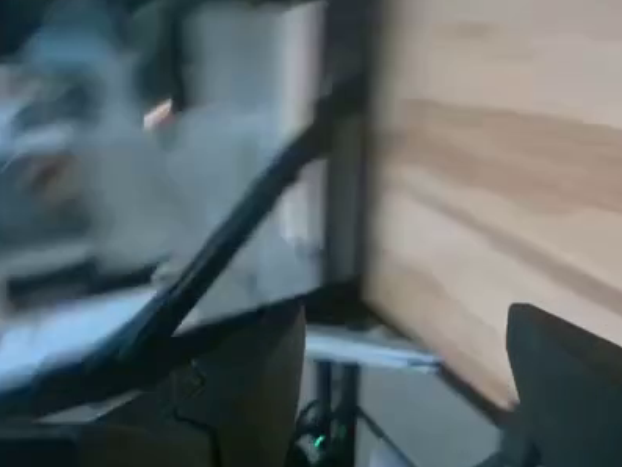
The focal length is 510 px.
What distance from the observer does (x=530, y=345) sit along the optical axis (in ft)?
0.30

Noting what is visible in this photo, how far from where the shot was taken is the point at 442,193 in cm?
39.7

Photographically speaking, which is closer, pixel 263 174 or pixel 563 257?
pixel 563 257

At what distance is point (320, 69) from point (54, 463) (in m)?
0.46

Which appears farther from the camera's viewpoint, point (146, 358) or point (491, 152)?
point (146, 358)

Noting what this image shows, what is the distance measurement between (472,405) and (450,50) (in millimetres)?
286

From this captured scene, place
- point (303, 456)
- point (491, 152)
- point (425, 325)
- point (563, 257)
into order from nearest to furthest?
1. point (563, 257)
2. point (491, 152)
3. point (425, 325)
4. point (303, 456)

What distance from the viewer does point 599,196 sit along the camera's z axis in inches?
11.05

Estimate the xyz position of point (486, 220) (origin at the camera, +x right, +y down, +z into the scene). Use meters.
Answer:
(0.129, -0.010, 0.362)

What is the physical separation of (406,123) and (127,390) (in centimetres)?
33.9

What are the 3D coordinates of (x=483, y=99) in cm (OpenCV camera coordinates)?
(11.9, -9.3, 34.1)

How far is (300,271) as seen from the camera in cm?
55.0

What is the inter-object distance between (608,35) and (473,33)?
0.10 meters

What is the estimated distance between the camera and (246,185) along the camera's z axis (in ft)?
1.62

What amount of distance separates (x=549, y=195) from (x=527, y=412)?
251 mm

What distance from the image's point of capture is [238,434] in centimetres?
6.8

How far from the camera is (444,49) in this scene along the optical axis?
0.36 metres

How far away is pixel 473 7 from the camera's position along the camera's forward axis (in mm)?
331

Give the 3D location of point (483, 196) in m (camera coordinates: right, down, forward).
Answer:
(0.125, -0.027, 0.359)

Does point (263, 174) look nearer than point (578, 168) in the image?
No

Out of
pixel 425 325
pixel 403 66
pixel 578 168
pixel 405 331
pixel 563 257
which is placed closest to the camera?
pixel 578 168

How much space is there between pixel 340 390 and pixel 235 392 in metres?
0.57

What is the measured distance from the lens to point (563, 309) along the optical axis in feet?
1.05
